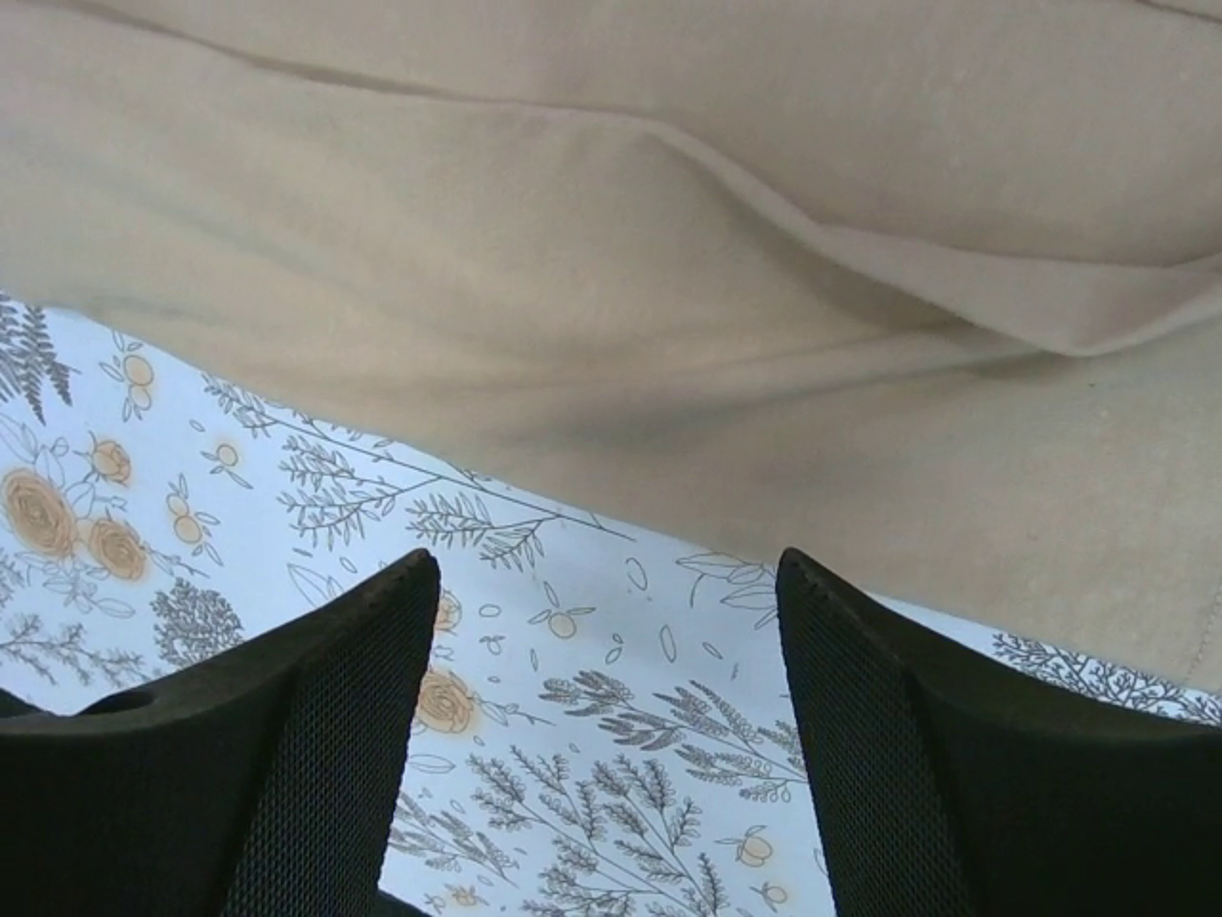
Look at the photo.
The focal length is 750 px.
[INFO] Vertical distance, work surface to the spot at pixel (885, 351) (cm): 0.0
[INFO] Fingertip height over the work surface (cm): 6.5
